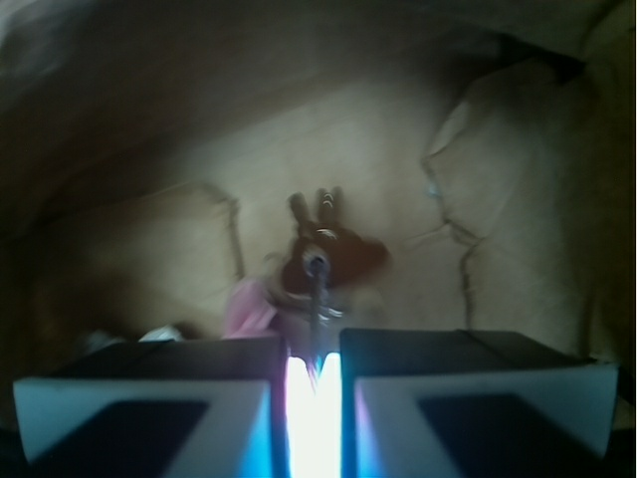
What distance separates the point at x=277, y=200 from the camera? It's about 150 millimeters away.
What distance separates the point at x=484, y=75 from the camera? It's about 137 millimeters away.
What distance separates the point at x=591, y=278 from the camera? It's about 145 millimeters away.
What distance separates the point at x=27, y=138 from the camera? It's about 95 millimeters away.
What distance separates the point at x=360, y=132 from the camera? It's about 146 millimeters away.
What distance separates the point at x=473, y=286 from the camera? It's about 156 millimeters away.
